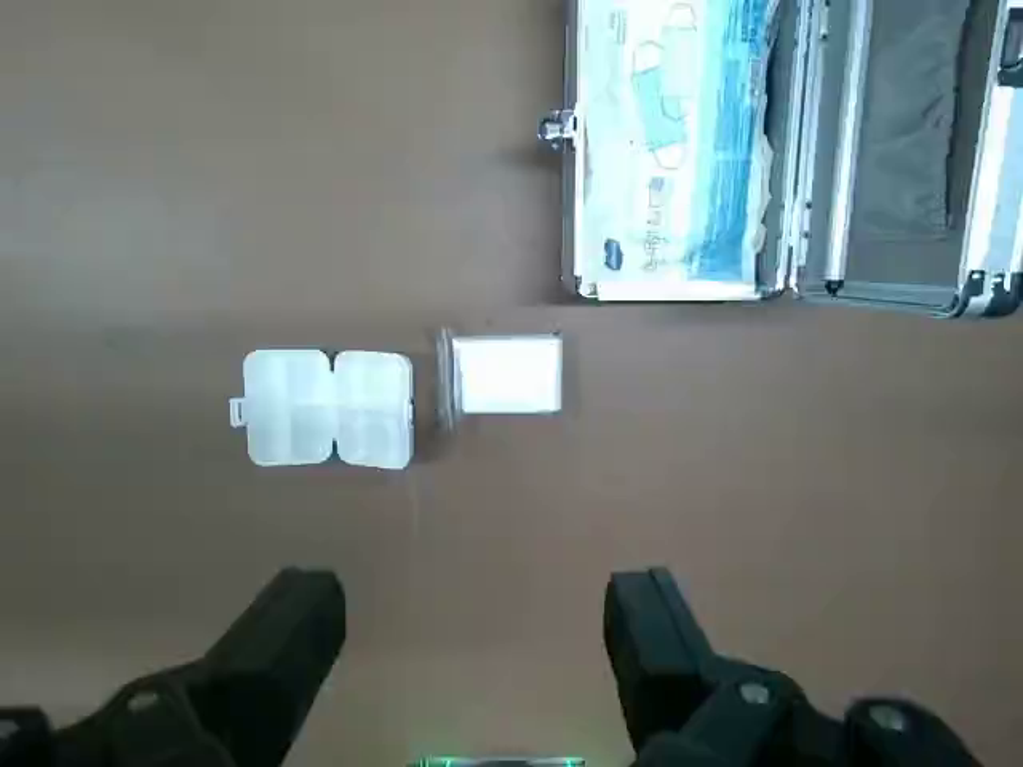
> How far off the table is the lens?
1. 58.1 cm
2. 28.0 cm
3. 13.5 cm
1.
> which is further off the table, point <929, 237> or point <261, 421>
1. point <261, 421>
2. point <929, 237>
2.
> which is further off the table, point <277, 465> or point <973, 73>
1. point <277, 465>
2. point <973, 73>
2.
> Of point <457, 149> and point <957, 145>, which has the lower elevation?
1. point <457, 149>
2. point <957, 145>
1.
